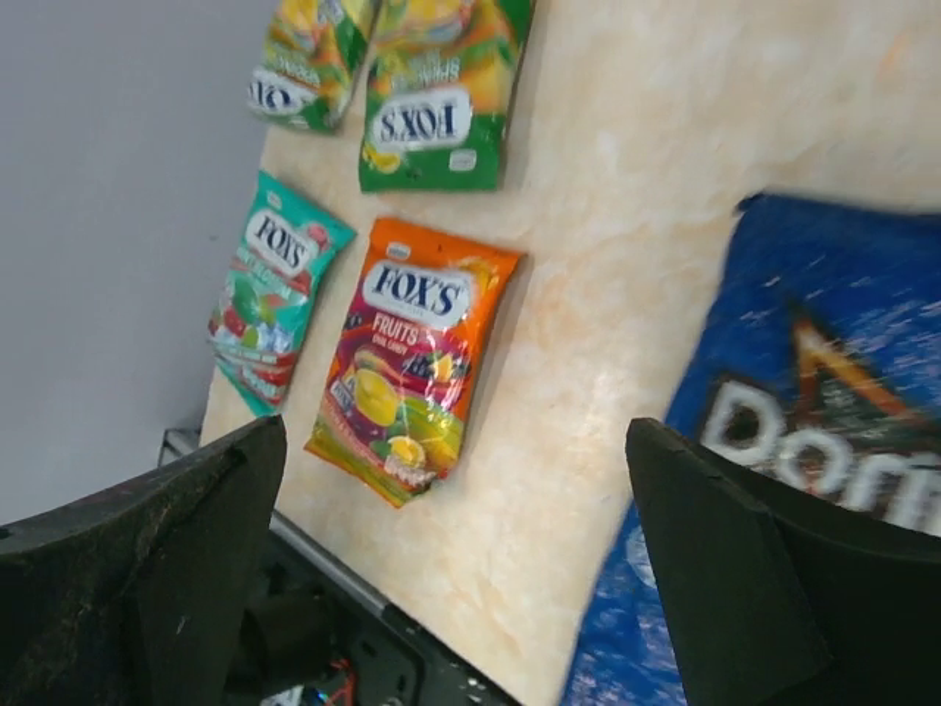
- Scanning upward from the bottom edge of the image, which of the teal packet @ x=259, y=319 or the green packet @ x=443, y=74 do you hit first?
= the teal packet
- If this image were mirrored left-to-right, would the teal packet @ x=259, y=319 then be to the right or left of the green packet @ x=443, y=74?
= right
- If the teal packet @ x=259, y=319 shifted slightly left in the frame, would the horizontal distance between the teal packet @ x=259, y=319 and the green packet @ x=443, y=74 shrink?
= no
